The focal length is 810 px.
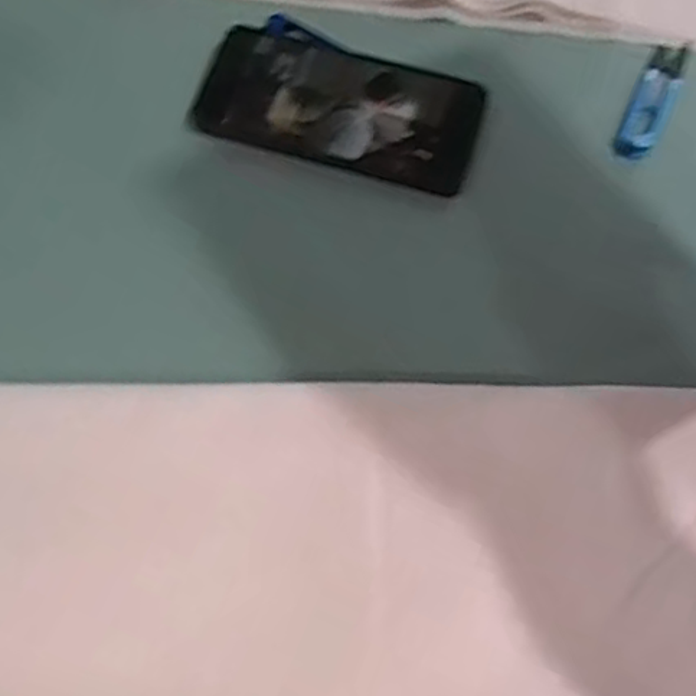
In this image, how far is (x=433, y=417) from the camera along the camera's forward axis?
39.2 centimetres

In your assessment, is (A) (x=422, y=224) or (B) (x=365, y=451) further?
(A) (x=422, y=224)

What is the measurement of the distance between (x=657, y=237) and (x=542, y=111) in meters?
0.102

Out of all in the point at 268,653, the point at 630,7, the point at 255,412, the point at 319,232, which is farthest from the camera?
the point at 630,7

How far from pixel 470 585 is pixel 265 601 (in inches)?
3.60

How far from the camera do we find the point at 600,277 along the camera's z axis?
1.509 ft

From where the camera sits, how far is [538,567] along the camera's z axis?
36.4 centimetres

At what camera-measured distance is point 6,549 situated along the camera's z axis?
35.5 cm

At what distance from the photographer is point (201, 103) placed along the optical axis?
0.487 m

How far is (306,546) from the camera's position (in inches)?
14.33

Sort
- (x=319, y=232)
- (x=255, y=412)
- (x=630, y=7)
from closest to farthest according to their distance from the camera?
(x=255, y=412)
(x=319, y=232)
(x=630, y=7)

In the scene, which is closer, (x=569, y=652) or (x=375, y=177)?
(x=569, y=652)

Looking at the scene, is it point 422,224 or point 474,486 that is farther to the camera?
point 422,224

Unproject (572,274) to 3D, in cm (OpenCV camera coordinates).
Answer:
(12.8, -4.2, 46.2)

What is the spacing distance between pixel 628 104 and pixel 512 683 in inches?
13.35

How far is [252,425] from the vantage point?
1.252 ft

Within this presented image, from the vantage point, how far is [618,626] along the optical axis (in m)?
0.359

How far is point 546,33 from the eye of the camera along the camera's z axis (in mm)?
514

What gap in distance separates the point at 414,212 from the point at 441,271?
0.123 feet

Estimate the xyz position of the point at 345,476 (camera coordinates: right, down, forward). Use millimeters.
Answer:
(-1, 60, 377)

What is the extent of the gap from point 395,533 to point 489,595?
1.93 inches

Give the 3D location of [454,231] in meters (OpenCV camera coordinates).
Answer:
(0.061, -0.067, 0.466)

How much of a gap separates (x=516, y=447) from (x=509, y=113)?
0.214m
